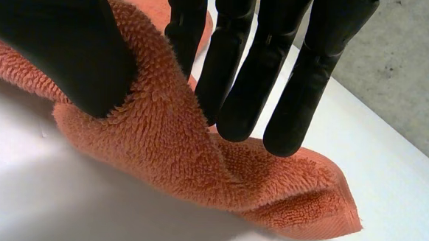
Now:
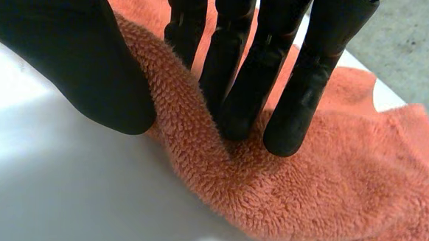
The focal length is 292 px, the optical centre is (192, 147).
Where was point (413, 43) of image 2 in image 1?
[391, 69]
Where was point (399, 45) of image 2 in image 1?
[378, 71]
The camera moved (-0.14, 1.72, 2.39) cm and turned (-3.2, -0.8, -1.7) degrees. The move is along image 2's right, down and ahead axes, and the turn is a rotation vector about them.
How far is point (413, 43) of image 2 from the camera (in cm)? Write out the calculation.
In image 1: (391, 69)
Lens distortion: small
With the camera's turn undone = (391, 69) rotated by (3.2, 0.8, 1.7) degrees = (403, 57)
Parallax in y = 57 - 43 = 14 px
Pixels from centre = 57 - 147 = -90 px
Depth = (focal length · move down - pixels from centre · move ahead) / parallax = (292 · 1.72 - (-90) · 2.39) / 14 = (502.24 - (-215.1)) / 14 = 717.34 / 14 = 51.2 cm
